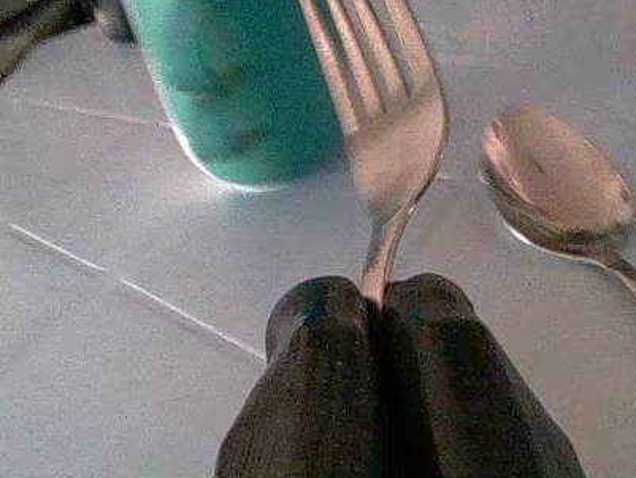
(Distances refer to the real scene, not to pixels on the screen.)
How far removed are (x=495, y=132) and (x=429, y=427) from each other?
16.9 cm

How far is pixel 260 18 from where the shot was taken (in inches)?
8.13

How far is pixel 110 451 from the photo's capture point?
0.160 meters

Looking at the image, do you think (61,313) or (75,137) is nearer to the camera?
(61,313)

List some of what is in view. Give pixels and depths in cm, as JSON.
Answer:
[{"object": "fork", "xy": [378, 119], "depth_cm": 12.8}, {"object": "spoon", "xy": [557, 189], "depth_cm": 18.8}]

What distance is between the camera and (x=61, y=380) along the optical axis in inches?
7.44

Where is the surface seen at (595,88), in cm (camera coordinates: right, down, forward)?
(11.5, -6.2, 27.2)

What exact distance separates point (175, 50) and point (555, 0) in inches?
10.18

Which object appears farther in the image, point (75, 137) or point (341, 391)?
point (75, 137)

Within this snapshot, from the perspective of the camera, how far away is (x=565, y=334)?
158 millimetres

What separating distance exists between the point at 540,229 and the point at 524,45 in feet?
0.595

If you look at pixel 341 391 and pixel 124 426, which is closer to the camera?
pixel 341 391

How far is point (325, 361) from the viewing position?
72mm

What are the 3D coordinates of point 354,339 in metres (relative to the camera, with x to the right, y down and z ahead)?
(0.004, 0.012, 0.077)

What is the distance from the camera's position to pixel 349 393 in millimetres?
68

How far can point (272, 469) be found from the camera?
0.198 ft

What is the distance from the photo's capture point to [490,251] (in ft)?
0.629

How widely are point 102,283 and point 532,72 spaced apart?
0.691 feet
